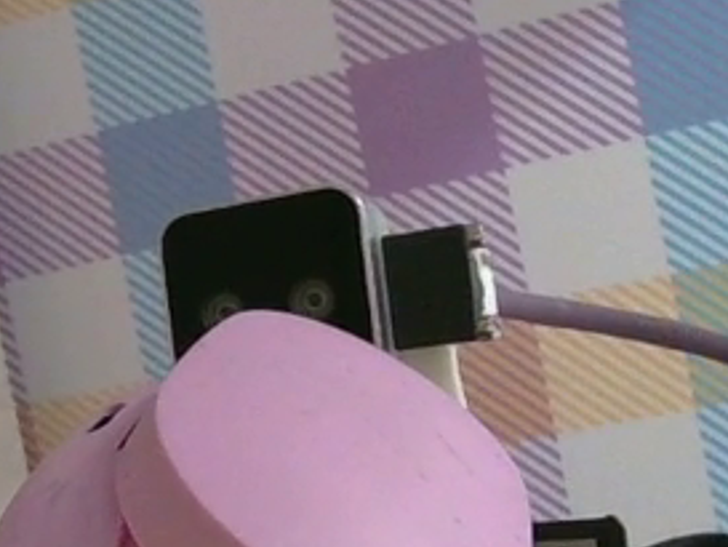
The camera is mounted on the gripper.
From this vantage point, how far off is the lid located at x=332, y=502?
0.090 meters
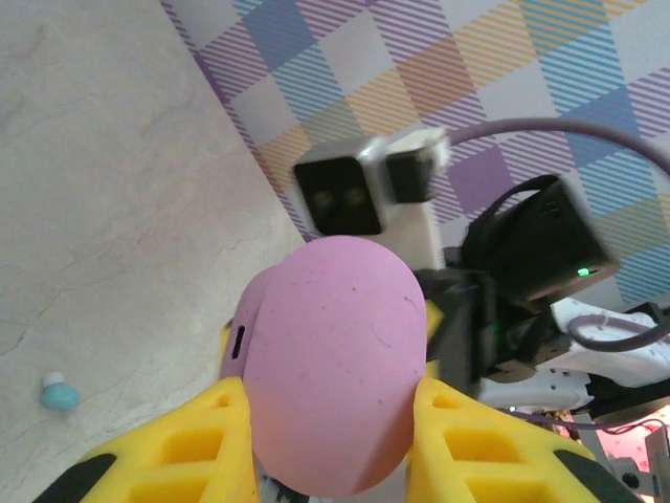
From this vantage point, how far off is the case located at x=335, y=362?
0.090 meters
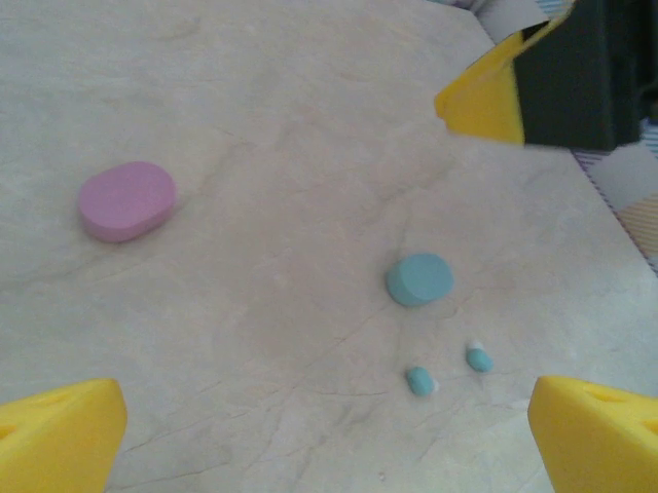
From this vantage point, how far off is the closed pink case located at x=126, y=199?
0.246 meters
